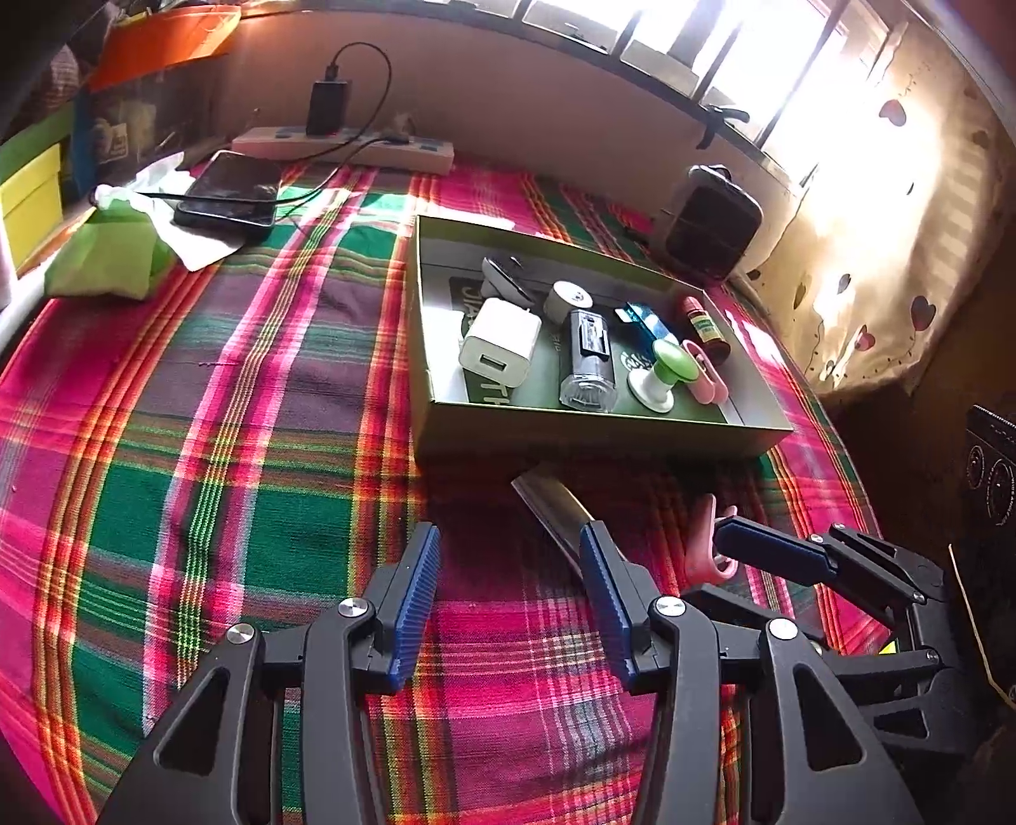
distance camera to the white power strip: 338 mm
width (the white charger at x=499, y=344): 32 mm
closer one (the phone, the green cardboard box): the green cardboard box
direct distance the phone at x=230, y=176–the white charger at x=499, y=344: 277 mm
